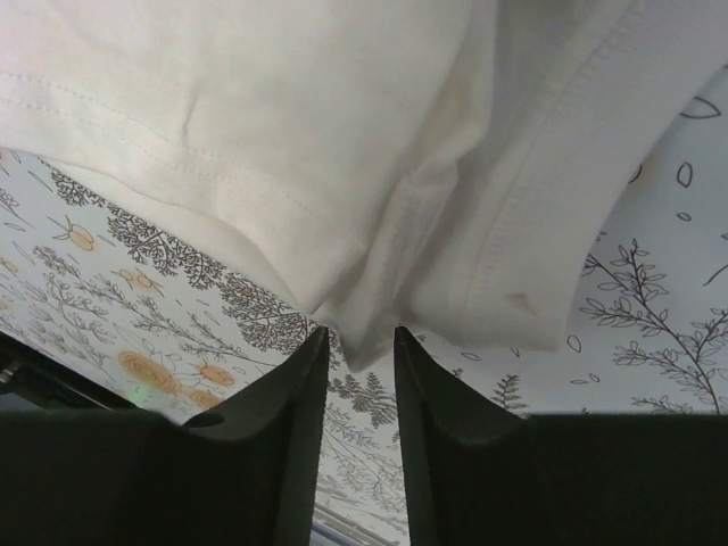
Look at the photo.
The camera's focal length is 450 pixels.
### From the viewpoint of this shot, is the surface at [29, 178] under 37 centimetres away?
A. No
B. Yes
B. Yes

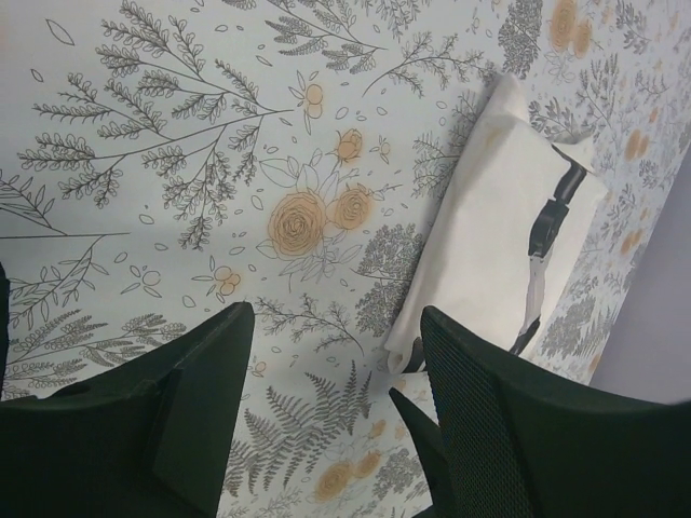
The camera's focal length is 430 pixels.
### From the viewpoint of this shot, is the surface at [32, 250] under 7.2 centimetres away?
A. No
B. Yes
A. No

